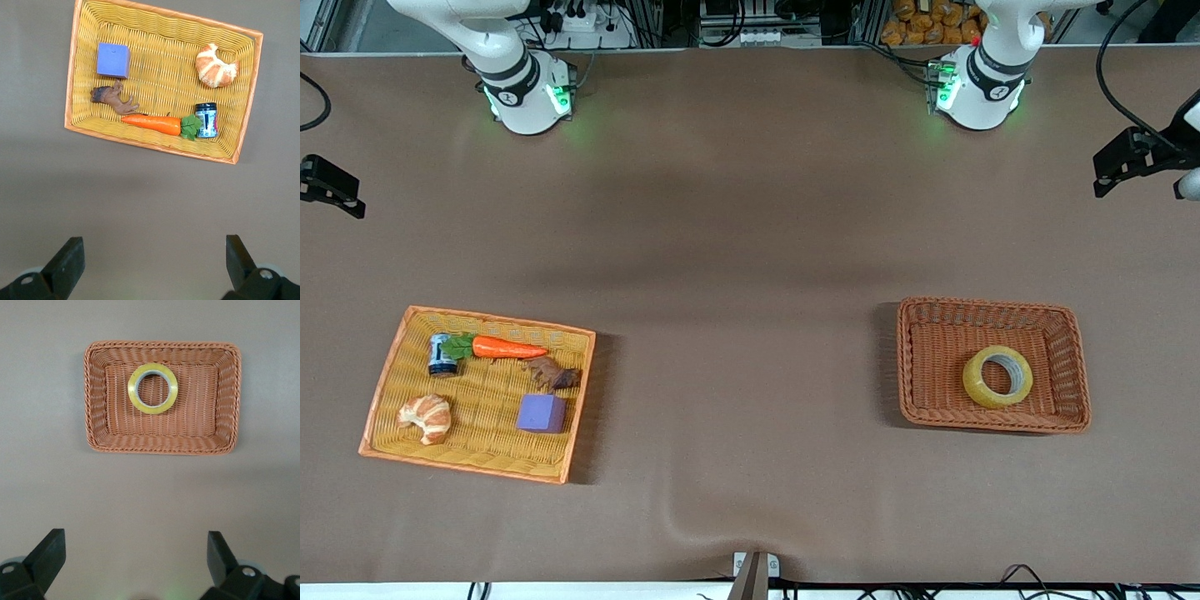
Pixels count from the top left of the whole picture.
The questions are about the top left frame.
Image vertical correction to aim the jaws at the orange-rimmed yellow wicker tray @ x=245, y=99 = up
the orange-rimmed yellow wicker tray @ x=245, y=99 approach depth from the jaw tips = 38.6 cm
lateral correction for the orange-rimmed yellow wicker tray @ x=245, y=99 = right
